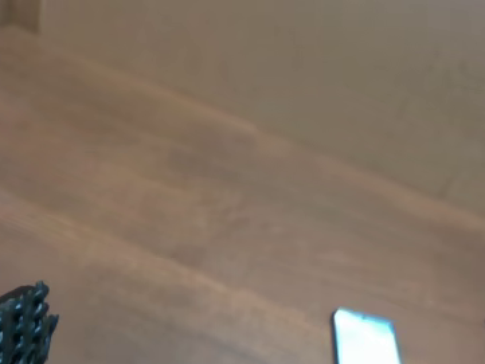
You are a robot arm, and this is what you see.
To be level with the phone, the gripper must still advance 27.8 cm.
Looking through the wrist camera, the vertical separation between the gripper's forward line and the phone is 32.5 cm down.
Measured left/right from the fingertips, the phone sits 12.1 cm right.
